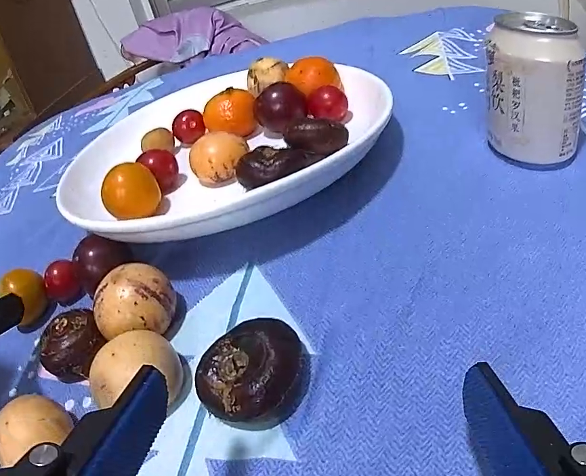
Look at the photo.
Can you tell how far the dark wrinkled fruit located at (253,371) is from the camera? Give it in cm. 15.2 cm
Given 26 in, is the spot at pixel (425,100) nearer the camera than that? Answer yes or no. yes
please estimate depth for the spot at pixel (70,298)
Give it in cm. 24.1 cm
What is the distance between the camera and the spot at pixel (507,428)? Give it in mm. 79 mm
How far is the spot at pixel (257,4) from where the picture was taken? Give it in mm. 1231 mm
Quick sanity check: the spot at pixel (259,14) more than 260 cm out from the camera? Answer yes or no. no
